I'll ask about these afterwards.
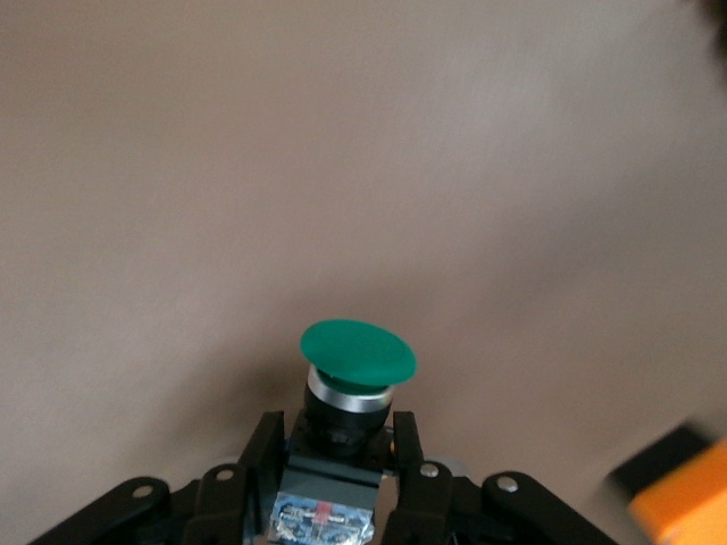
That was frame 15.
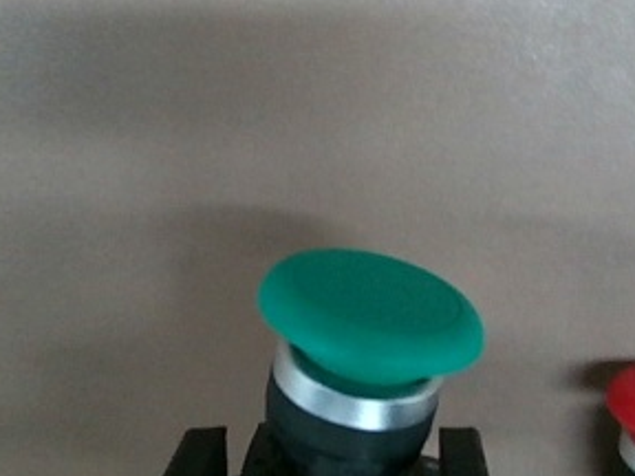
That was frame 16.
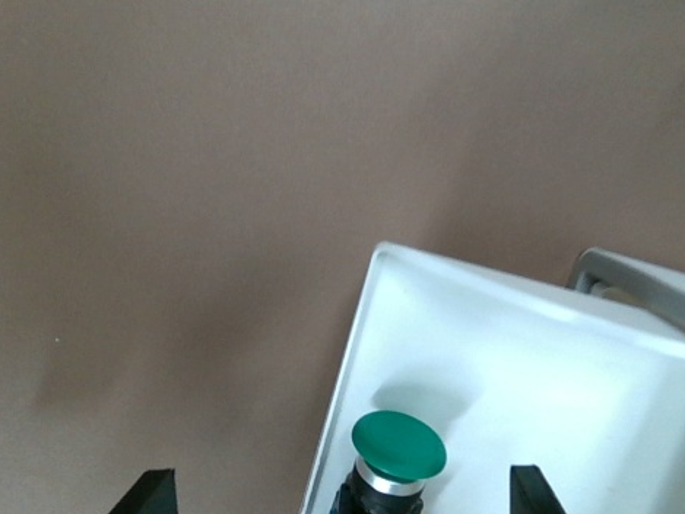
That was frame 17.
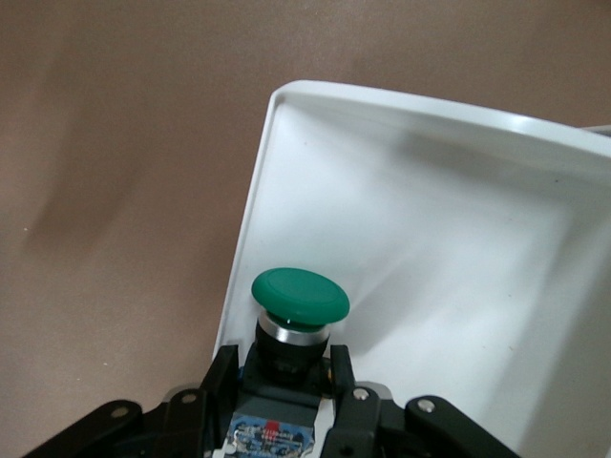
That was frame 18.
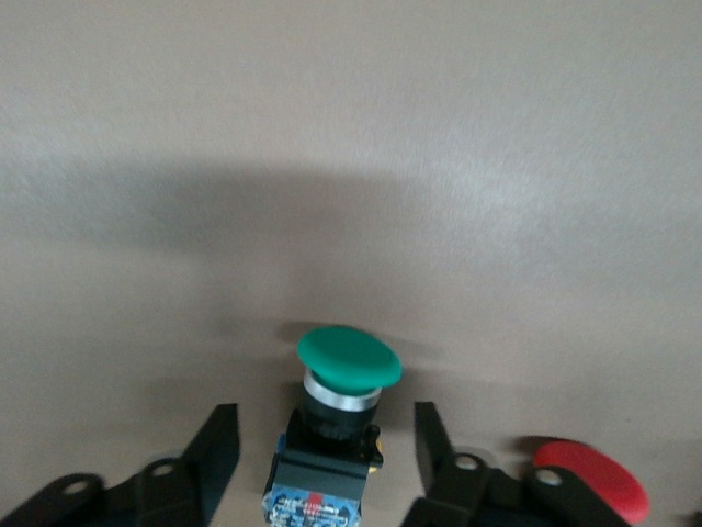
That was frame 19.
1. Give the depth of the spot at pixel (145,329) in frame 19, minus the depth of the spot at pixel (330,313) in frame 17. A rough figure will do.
-0.15 m
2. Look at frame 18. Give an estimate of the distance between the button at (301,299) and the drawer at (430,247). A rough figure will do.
0.06 m
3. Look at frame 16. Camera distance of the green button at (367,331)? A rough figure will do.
0.14 m
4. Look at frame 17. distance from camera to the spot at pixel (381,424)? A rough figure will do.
0.23 m
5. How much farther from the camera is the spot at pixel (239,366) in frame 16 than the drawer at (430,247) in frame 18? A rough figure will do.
0.06 m
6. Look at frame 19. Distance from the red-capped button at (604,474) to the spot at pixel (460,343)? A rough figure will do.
0.07 m
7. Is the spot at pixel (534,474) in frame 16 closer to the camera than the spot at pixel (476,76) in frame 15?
yep
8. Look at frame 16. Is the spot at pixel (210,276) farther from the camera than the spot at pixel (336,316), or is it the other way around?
the spot at pixel (210,276)
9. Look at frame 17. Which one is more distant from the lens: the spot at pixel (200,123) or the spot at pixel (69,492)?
the spot at pixel (69,492)
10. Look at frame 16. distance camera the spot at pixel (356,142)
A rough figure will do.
0.20 m
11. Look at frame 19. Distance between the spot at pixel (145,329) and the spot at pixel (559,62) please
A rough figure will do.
0.19 m
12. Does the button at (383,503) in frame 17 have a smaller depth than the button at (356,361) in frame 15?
nope
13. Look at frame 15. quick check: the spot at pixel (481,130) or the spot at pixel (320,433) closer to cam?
the spot at pixel (320,433)
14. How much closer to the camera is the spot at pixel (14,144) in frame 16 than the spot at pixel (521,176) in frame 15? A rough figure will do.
0.09 m
